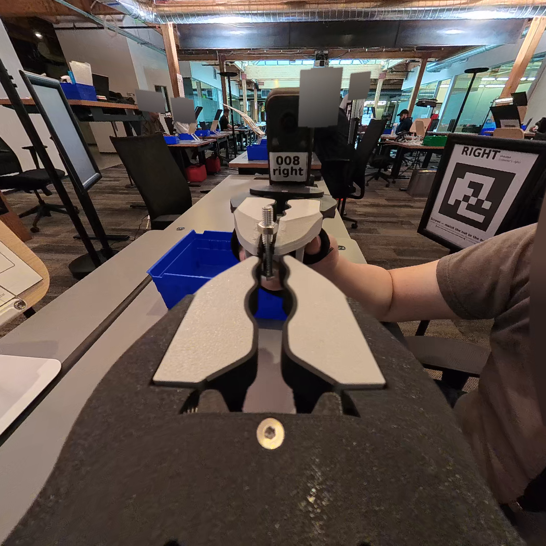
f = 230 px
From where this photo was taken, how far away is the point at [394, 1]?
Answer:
4.11 m
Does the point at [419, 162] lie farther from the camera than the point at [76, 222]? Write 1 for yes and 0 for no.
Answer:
1
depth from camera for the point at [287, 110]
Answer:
0.20 m
